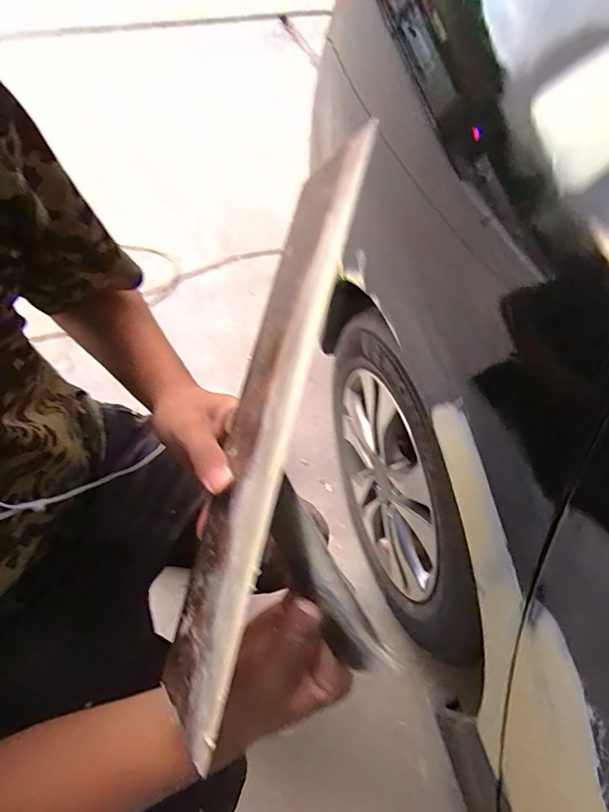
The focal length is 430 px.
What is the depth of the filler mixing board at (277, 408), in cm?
26.8
